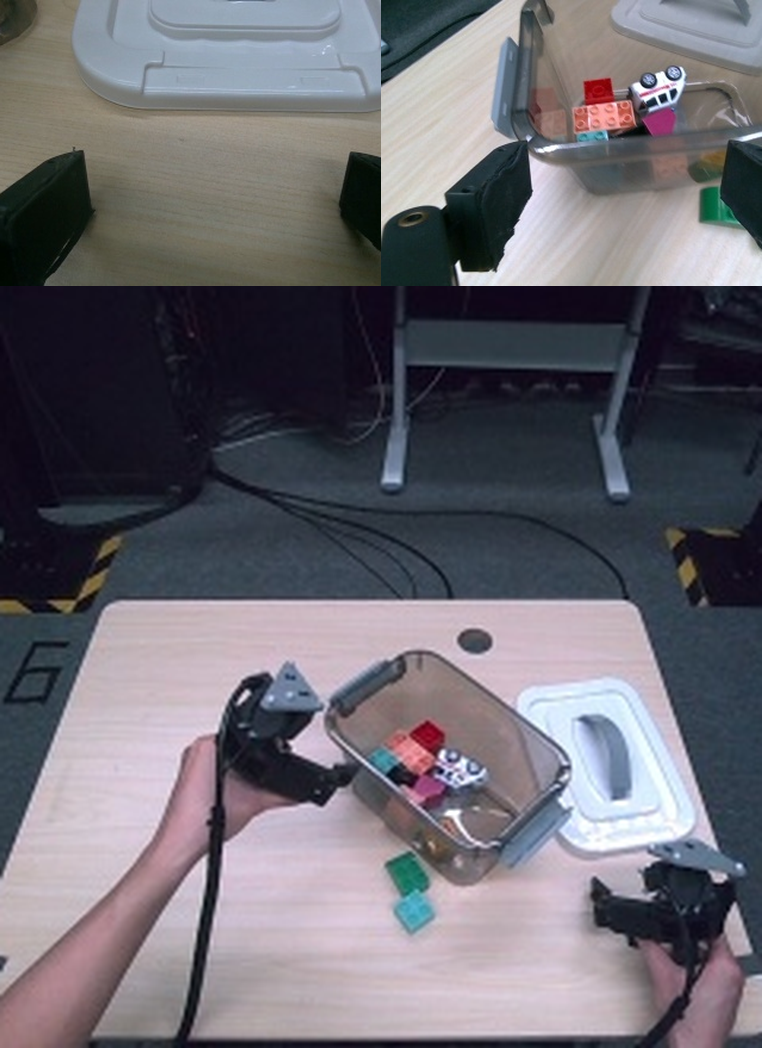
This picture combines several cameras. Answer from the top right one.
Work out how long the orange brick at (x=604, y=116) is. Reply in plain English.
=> around 6.5 cm
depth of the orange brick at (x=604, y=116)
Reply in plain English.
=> About 27.3 cm.
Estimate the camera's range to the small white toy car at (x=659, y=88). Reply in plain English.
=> Somewhere near 26.4 cm.
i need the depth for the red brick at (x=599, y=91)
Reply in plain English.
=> 29.0 cm from the camera.
